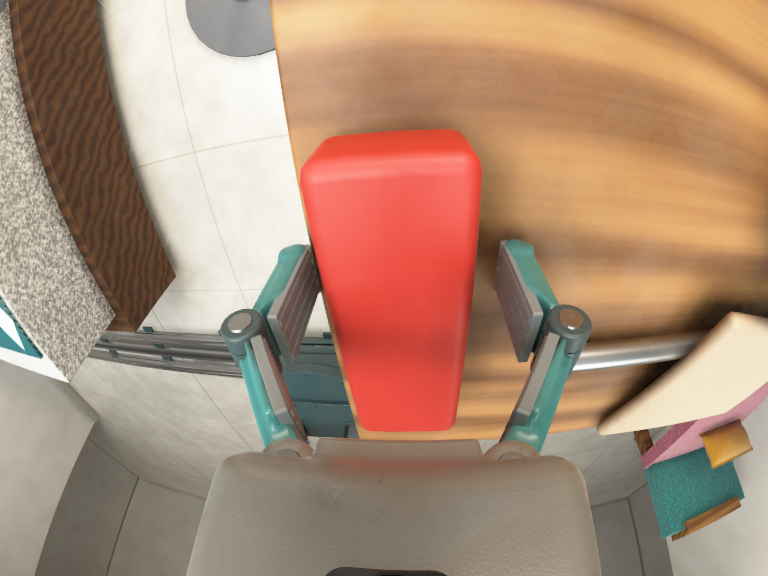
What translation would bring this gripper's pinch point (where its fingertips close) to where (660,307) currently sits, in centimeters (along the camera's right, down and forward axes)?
(14.7, 1.6, 1.2)

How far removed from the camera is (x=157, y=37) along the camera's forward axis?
58.6 centimetres

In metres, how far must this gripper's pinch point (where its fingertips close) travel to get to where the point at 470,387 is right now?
0.097

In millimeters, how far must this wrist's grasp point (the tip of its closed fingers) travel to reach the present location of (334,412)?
1070

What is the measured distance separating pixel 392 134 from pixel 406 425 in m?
0.131

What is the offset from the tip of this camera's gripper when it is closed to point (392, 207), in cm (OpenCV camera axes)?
(-0.6, -1.6, -4.8)

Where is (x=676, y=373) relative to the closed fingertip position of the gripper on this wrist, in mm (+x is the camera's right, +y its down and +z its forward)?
(171, 58, 15)

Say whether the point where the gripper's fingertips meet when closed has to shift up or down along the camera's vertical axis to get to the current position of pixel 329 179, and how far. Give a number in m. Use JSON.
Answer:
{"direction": "up", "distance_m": 0.023}

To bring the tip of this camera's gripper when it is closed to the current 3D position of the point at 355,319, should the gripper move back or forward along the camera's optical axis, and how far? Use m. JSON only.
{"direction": "back", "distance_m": 0.022}

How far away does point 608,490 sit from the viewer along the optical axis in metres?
2.666

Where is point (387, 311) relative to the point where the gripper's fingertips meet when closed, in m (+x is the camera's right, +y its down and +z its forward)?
(-0.008, 0.013, -0.025)

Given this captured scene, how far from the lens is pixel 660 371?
18.4 cm

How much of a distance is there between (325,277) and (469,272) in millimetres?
44

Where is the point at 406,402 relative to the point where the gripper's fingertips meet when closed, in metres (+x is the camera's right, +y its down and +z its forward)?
(0.001, 0.056, 0.009)

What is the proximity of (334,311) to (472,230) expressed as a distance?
0.052m

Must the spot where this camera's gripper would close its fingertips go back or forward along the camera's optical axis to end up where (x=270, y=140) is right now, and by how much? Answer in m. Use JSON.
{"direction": "forward", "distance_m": 0.655}

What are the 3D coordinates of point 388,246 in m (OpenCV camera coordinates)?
(0.001, -0.012, 0.096)

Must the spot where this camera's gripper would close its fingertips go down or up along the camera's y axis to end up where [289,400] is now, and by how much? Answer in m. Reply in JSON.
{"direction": "down", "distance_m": 0.036}

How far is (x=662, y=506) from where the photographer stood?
823 mm

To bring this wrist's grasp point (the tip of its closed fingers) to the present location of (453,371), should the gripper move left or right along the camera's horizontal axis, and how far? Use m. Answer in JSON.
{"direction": "right", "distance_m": 0.019}
